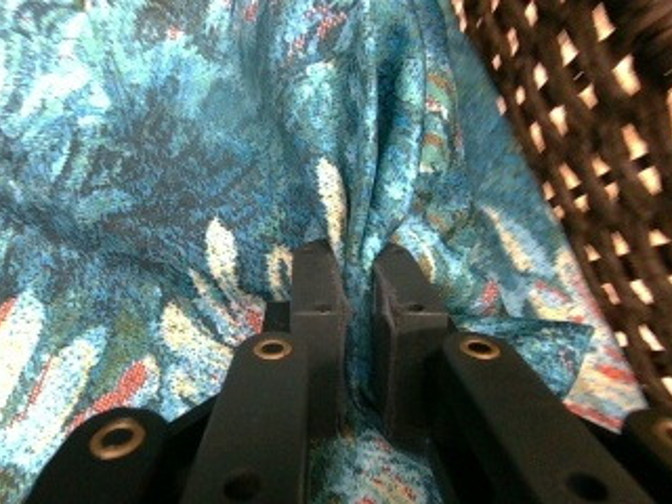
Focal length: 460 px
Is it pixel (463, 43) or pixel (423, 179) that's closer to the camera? pixel (423, 179)
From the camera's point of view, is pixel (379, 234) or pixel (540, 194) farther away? pixel (540, 194)
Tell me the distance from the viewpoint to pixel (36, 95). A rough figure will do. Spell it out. nine centimetres
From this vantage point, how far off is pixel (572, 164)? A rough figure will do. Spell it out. twelve centimetres
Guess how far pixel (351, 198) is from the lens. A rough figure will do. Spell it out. nine centimetres
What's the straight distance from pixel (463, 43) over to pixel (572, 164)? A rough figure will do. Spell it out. four centimetres
